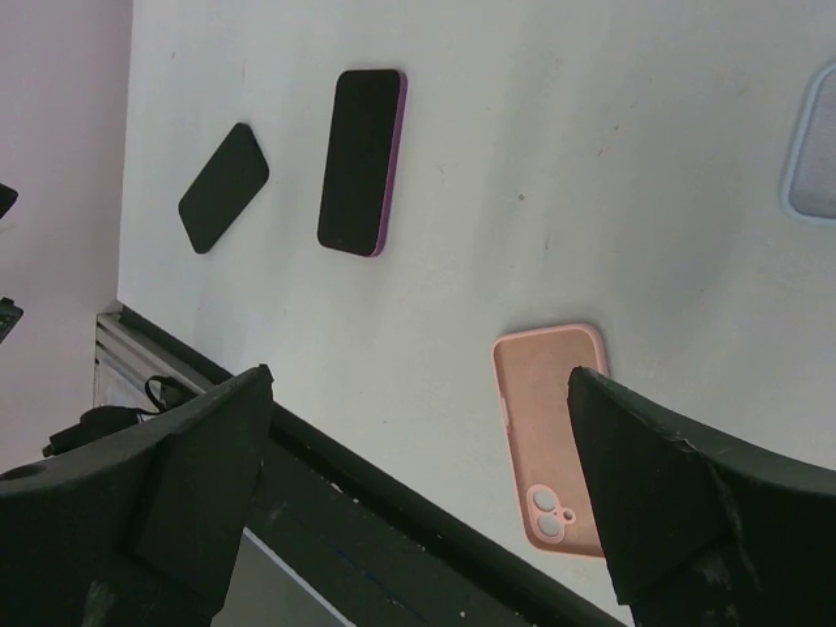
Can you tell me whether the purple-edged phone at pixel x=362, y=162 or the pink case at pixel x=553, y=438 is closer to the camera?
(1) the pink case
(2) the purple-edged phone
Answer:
(1) the pink case
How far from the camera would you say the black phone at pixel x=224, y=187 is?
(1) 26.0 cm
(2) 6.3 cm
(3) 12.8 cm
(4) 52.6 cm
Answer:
(4) 52.6 cm
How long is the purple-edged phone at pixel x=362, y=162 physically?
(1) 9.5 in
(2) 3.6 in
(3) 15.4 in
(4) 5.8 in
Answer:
(4) 5.8 in
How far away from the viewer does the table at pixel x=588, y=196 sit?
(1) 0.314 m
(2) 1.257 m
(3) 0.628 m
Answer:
(1) 0.314 m
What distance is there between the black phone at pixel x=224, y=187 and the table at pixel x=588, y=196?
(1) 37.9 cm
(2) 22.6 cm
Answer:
(1) 37.9 cm
